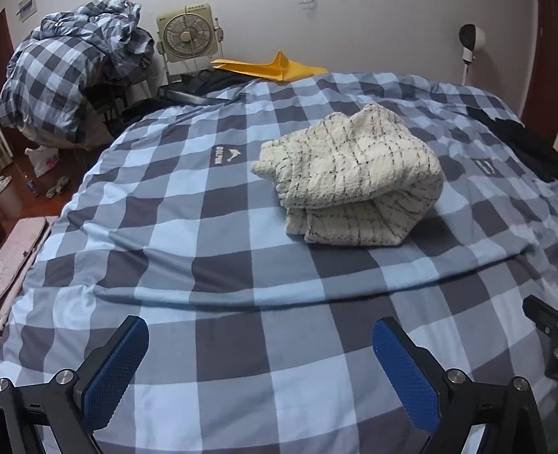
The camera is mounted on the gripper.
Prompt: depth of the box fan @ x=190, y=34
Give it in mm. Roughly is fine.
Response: Roughly 1345 millimeters.

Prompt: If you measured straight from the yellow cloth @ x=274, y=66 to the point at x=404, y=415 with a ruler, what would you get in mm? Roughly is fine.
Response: Best guess: 974 millimeters.

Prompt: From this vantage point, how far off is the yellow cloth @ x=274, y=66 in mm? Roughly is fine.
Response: Estimated at 813 millimeters.

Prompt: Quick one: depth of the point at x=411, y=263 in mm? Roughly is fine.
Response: 328 millimeters.

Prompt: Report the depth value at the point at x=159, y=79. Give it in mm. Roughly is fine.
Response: It's roughly 1582 millimeters from the lens.

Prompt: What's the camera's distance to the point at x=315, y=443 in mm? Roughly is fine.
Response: Its depth is about 194 millimeters.

